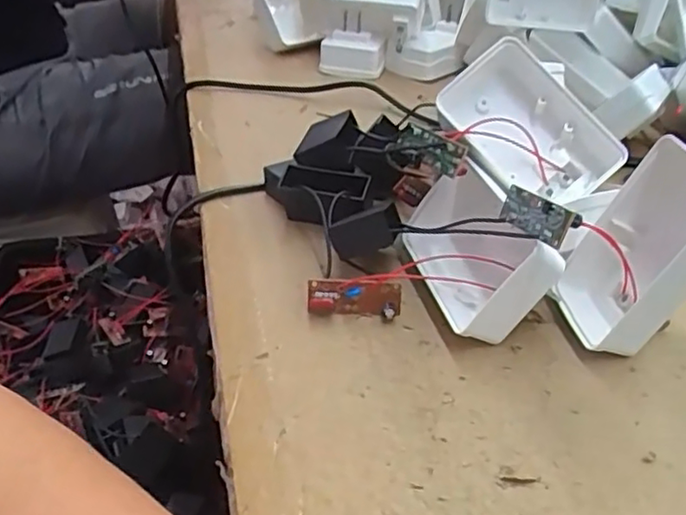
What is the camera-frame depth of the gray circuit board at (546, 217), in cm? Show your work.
Opposite edges: (507, 192), (578, 227)
True size across the line of sight ≈ 3.3 cm
Size in pixels = √((578 − 507)² + (227 − 192)²) = 79 px
Focal length ≈ 630 px
Distance = focal length × true size / size in pixels = 630 × 3.3 / 79 = 26.3 cm
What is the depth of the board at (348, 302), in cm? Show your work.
Opposite edges: (307, 298), (401, 301)
True size across the line of sight ≈ 4.5 cm
Size in pixels = √((401 − 307)² + (301 − 298)²) = 94 px
Distance = focal length × true size / size in pixels = 630 × 4.5 / 94 = 30.2 cm
